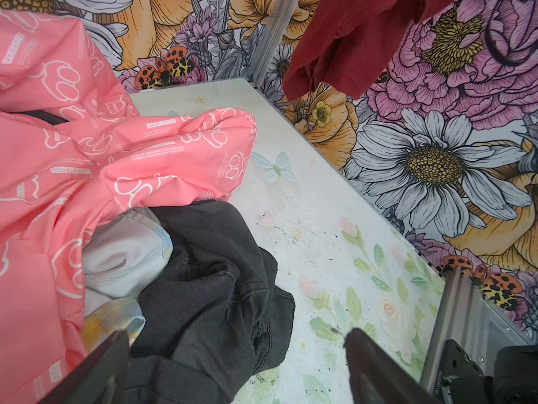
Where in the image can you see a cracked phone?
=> I can't tell, because I don't see any cracked phone.
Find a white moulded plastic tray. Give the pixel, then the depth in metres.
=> I can't spot any white moulded plastic tray.
